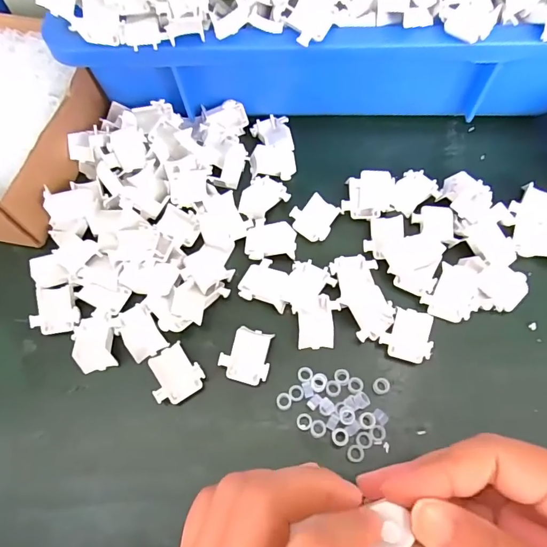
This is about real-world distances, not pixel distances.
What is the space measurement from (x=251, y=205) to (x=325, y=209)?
53mm

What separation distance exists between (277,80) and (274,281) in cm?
16.0

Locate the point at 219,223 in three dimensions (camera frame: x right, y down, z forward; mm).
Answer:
(-37, -35, 296)

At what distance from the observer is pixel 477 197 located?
0.966ft

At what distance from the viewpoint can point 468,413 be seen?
0.793 feet

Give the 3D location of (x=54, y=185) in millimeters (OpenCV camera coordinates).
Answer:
(-152, -61, 294)

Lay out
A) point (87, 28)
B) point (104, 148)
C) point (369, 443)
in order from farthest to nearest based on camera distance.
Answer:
point (104, 148) > point (87, 28) > point (369, 443)

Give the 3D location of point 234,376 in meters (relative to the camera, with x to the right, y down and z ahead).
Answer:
(-0.023, 0.060, 0.248)

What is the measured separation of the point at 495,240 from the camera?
0.897 feet

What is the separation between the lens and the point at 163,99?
315 millimetres

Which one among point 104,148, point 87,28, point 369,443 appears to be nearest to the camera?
point 369,443

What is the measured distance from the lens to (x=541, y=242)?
0.913 ft

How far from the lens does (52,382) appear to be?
0.256m

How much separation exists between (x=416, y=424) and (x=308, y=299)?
3.71 inches

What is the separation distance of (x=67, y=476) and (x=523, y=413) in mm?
257

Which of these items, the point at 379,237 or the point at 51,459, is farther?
the point at 379,237

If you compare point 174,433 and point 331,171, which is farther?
point 331,171

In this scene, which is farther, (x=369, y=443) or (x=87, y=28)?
(x=87, y=28)

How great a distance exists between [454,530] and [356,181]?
213mm

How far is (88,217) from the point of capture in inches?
11.17

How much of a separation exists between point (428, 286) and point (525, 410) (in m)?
0.087

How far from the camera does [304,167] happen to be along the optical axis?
0.315 meters

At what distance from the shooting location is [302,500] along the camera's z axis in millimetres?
155
